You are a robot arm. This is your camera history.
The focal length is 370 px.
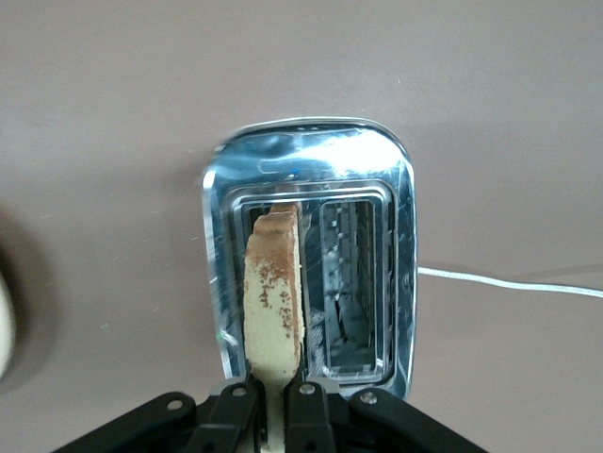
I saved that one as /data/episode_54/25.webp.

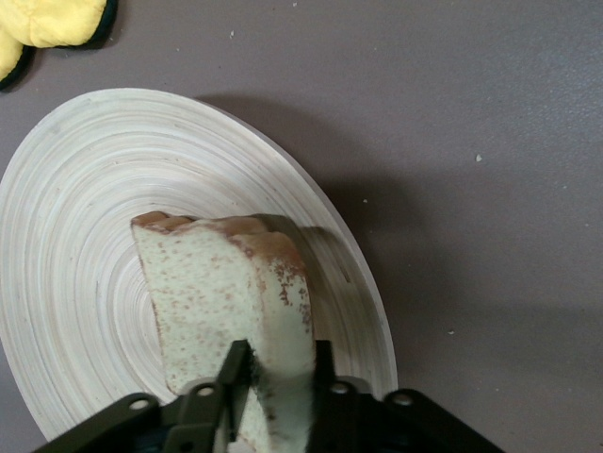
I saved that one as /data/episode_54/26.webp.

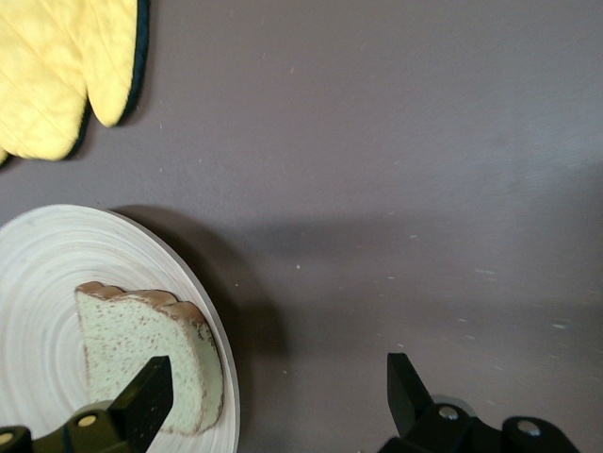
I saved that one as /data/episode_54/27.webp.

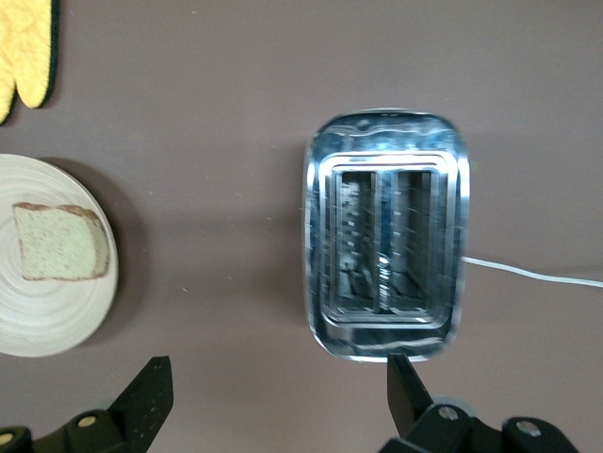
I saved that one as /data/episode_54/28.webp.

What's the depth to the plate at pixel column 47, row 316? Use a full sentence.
Relative to the camera, the plate at pixel column 47, row 316 sits at a depth of 56.2 centimeters.
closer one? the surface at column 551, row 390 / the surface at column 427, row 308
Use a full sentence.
Looking at the surface at column 551, row 390 and the surface at column 427, row 308, the camera sits closer to the surface at column 427, row 308.
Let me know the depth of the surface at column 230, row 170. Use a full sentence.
The camera's distance to the surface at column 230, row 170 comes out to 53.1 centimeters.
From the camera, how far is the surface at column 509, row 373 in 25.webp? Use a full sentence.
Along the camera's viewing axis, the surface at column 509, row 373 in 25.webp is 49.0 centimeters out.
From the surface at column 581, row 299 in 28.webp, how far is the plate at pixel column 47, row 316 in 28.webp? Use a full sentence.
The actual distance between the surface at column 581, row 299 in 28.webp and the plate at pixel column 47, row 316 in 28.webp is close to 80.4 centimeters.
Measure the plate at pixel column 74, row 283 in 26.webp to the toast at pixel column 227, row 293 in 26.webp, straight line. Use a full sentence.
The estimated distance from the toast at pixel column 227, row 293 in 26.webp to the plate at pixel column 74, row 283 in 26.webp is 17.3 centimeters.
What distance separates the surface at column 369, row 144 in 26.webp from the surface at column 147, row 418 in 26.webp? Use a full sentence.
The surface at column 369, row 144 in 26.webp and the surface at column 147, row 418 in 26.webp are 14.9 centimeters apart.
